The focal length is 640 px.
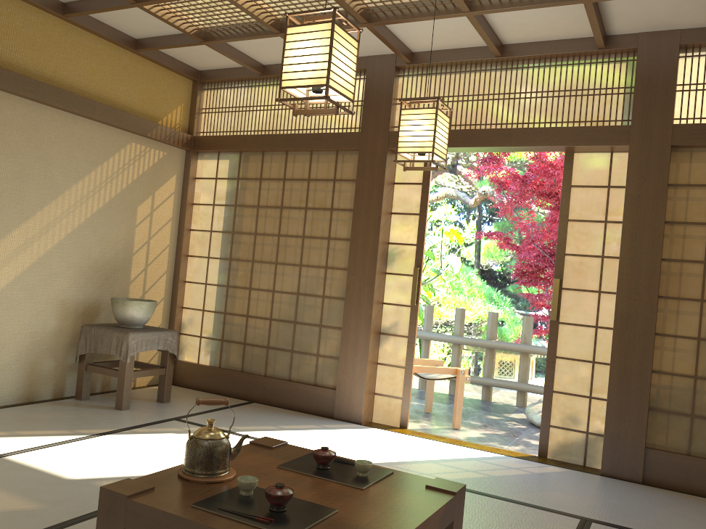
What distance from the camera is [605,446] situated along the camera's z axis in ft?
14.2

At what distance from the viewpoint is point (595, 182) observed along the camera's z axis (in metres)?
4.65

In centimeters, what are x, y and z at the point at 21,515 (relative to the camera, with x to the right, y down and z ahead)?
(-142, 108, 274)

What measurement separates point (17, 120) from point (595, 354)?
444 centimetres

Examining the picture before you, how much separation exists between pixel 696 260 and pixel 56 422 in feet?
14.3

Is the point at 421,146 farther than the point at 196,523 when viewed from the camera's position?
Yes

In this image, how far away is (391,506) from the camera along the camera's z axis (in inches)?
91.5

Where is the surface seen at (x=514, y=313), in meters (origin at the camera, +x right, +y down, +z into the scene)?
(2.70, 0.83, 10.83)

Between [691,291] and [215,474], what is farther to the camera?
[691,291]

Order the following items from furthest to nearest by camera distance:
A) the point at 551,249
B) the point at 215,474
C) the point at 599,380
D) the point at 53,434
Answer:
the point at 551,249
the point at 599,380
the point at 53,434
the point at 215,474

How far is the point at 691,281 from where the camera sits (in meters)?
4.23

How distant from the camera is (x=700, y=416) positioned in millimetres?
4158

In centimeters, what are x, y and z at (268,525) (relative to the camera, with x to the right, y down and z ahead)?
(-27, 82, 202)

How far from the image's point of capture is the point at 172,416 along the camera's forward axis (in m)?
4.76

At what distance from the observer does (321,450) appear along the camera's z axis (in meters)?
2.68

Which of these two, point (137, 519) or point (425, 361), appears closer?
point (137, 519)

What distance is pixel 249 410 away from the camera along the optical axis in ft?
17.2

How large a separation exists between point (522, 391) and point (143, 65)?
16.9 ft

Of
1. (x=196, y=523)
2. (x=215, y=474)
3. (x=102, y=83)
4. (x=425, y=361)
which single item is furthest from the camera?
(x=425, y=361)

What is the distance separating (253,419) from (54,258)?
197 cm

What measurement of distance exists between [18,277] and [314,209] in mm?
2359

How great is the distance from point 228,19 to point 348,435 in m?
3.22

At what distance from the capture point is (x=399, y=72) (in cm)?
528
